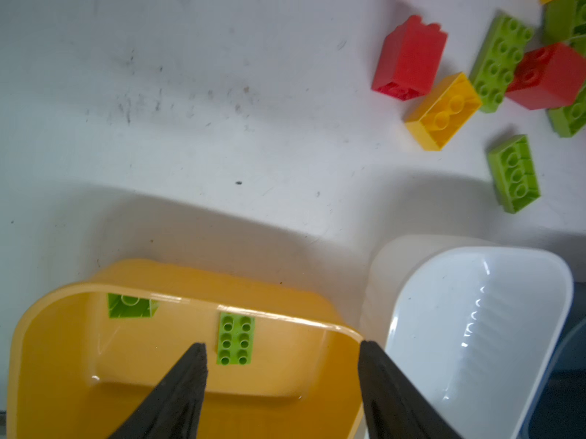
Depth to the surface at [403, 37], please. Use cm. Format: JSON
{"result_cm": 17.1}

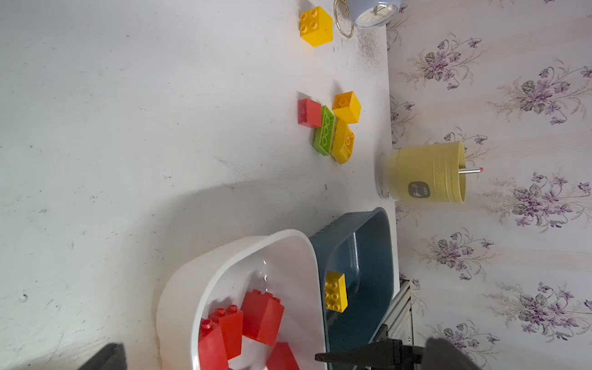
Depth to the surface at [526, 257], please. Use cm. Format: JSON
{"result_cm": 73.4}

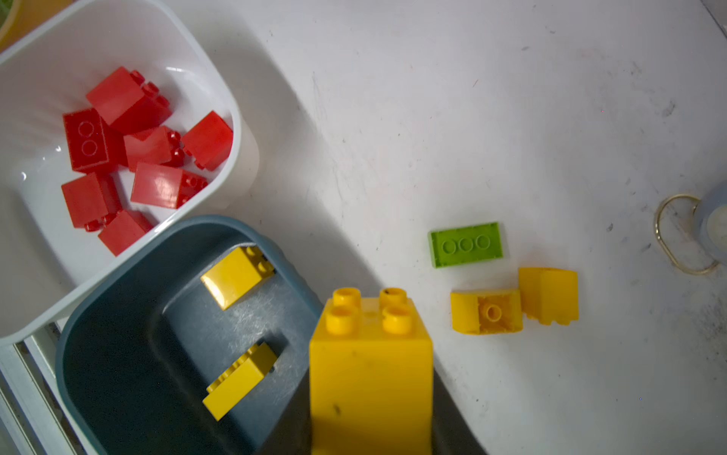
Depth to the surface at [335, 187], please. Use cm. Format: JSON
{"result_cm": 24.5}

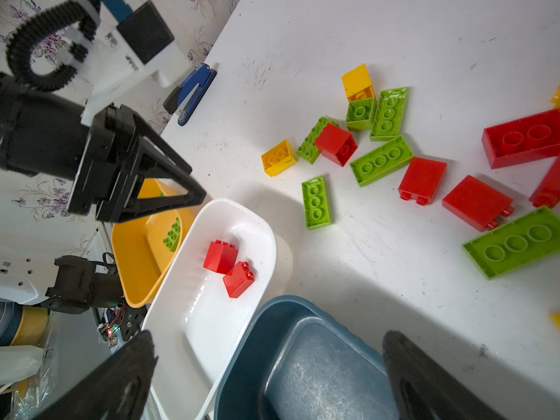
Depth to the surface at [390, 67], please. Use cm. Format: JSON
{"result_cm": 33.0}

